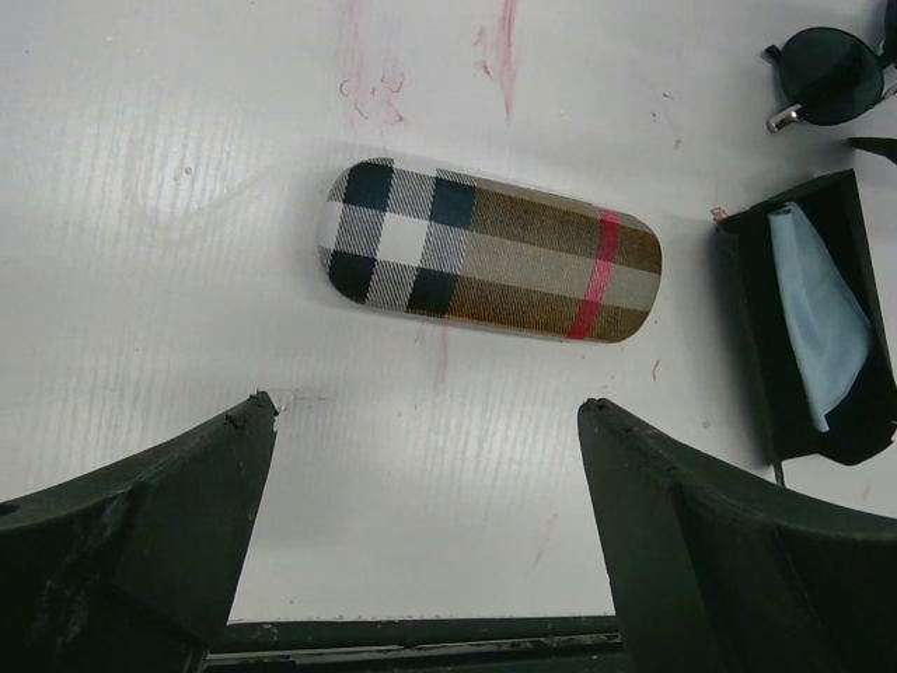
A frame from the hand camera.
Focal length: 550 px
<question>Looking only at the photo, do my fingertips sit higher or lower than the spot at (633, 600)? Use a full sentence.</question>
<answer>In the photo, the fingertips appear higher than the spot at (633, 600).</answer>
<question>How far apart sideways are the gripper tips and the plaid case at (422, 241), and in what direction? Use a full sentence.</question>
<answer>Seen from the wrist camera, the plaid case at (422, 241) is offset from the fingertips by 0.5 cm left.</answer>
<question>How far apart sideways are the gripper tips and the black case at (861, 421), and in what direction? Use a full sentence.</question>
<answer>Relative to the jaws, the side-to-side position of the black case at (861, 421) is 25.7 cm right.</answer>
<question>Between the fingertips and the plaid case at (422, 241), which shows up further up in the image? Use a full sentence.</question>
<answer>The plaid case at (422, 241) is further up in the image.</answer>
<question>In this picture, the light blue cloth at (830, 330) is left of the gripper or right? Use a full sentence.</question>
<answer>Relative to the gripper, the light blue cloth at (830, 330) is on the right.</answer>
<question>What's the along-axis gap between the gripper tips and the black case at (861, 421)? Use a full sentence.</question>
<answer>The along-axis distance from the fingertips to the black case at (861, 421) works out to 9.5 cm.</answer>
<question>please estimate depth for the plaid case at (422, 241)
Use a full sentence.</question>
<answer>Seen from the camera, the plaid case at (422, 241) lies at a depth of 21.4 cm.</answer>
